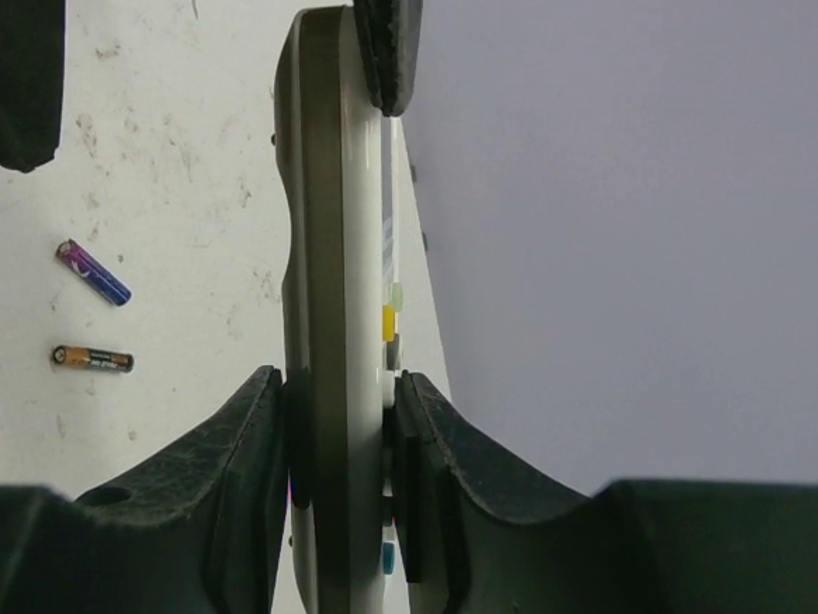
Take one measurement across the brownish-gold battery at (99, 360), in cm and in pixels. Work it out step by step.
True span ≈ 4.0 cm
Edge pixels: (52, 355), (132, 364)
Apparent span = √((132 - 52)² + (364 - 355)²) = 81 px
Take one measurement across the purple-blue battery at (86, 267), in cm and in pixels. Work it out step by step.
True span ≈ 4.3 cm
Edge pixels: (59, 245), (127, 302)
Apparent span = √((127 - 59)² + (302 - 245)²) = 89 px
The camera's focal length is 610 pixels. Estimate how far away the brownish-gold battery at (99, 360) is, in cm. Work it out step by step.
Distance from the camera = focal length × true span / apparent span = 610 × 4.0 / 81 = 30.1 cm
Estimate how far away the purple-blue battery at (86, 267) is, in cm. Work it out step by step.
Distance from the camera = focal length × true span / apparent span = 610 × 4.3 / 89 = 29.5 cm
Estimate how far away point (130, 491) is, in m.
0.073
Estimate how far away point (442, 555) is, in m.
0.063
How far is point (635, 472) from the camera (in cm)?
77.2
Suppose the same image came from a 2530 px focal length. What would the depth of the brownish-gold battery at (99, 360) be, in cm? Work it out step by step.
Distance from the camera = focal length × true span / apparent span = 2530 × 4.0 / 81 = 124.9 cm
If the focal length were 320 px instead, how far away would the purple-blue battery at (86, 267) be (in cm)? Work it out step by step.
Distance from the camera = focal length × true span / apparent span = 320 × 4.3 / 89 = 15.5 cm
